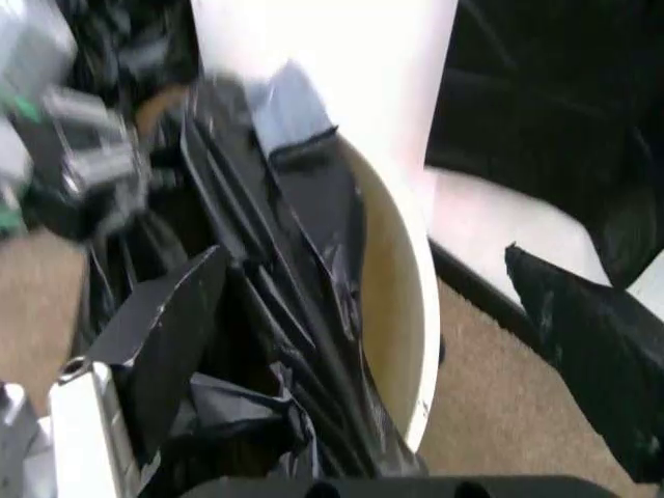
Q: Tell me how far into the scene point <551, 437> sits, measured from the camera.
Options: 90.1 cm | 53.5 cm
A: 53.5 cm
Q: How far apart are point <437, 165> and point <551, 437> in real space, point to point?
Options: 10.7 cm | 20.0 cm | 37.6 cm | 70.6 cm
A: 37.6 cm
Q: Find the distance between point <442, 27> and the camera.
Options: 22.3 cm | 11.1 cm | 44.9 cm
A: 44.9 cm
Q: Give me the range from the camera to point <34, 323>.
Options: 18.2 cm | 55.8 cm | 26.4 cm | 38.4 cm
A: 55.8 cm
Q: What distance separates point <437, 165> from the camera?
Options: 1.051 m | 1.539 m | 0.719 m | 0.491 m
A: 0.491 m
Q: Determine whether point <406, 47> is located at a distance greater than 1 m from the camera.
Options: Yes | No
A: No
